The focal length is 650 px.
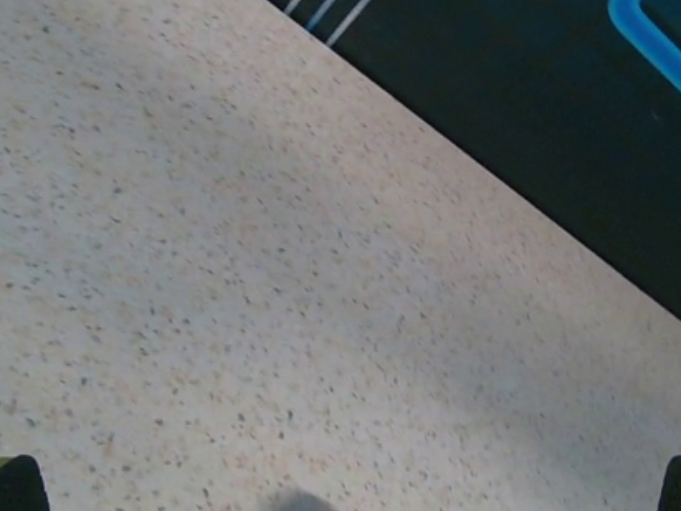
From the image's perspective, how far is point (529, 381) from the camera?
433 millimetres

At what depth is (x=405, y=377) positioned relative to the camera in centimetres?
37.0

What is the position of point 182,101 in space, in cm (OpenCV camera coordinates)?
(-8.9, -8.7, 36.4)

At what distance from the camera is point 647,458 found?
0.473 metres

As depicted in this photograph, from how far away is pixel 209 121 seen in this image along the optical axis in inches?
14.53

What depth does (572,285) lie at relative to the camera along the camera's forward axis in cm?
51.8

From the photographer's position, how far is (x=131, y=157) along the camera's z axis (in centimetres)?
32.8

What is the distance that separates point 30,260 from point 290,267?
0.435 feet

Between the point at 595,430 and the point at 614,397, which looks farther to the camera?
the point at 614,397

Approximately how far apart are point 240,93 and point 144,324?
0.167m

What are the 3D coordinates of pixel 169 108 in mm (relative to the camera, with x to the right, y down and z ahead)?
(-95, -81, 356)

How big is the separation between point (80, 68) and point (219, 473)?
216mm

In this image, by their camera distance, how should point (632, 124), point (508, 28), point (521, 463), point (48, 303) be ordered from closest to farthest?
point (48, 303)
point (521, 463)
point (508, 28)
point (632, 124)

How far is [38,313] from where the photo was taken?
0.882 feet

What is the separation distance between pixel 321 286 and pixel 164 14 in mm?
189

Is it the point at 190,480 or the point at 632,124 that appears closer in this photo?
the point at 190,480

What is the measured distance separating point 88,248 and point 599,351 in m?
0.385

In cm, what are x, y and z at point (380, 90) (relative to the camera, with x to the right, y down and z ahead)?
(3.0, -12.3, 48.1)

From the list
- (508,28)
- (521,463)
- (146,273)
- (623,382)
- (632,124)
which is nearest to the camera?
(146,273)

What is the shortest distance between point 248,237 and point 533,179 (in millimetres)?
271

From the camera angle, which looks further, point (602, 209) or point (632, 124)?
point (602, 209)

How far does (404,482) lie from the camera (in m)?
0.338

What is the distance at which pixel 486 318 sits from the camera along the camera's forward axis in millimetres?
435
